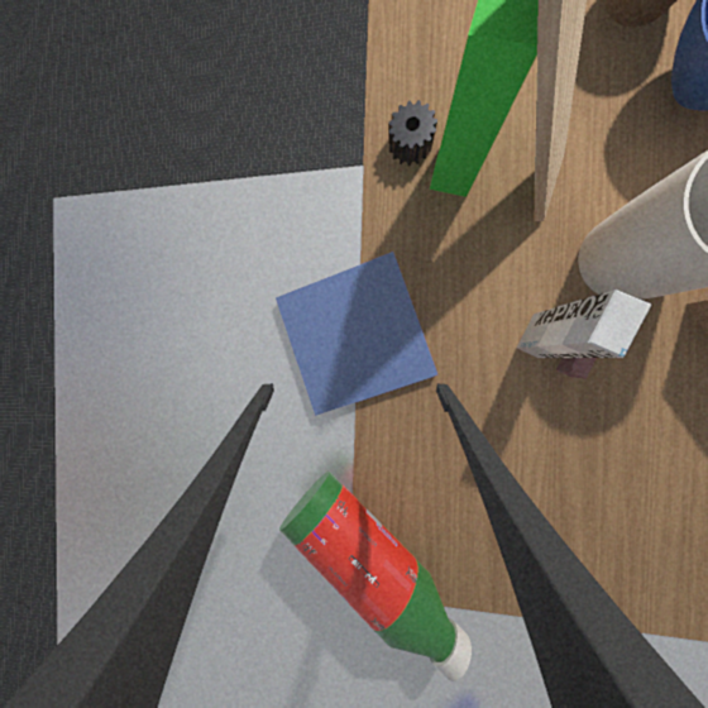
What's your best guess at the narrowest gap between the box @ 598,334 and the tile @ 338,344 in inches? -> 2.6
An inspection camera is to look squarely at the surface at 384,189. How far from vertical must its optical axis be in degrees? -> 0
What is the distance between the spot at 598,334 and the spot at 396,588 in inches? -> 7.9
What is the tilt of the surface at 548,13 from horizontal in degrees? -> 90
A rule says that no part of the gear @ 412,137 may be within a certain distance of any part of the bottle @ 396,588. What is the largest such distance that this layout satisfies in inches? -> 10.4
